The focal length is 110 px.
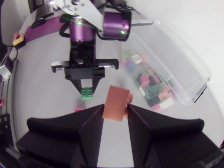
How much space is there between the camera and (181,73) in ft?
1.02

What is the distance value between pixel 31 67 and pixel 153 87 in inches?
19.05

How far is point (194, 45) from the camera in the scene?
0.43m

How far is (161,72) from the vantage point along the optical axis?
7.90 inches

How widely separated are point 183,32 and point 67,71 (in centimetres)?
63.9

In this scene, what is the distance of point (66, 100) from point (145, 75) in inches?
10.08

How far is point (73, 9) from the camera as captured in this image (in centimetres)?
14.7

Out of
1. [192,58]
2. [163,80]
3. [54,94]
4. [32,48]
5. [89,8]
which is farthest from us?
[32,48]

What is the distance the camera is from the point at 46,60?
15.49 inches

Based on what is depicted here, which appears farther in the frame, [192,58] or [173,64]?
[173,64]

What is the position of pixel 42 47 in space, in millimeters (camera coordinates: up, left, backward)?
(180, 358, -432)

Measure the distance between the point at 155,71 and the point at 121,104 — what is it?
17.2 centimetres

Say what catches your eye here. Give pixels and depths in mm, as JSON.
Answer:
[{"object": "container", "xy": [177, 70], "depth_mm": 322}]

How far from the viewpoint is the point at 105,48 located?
0.46 m

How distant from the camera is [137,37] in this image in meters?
0.23

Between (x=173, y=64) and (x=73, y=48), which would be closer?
(x=73, y=48)

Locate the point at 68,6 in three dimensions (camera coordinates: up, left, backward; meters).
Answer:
(0.140, 0.081, -0.143)

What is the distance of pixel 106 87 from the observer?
14.13 inches
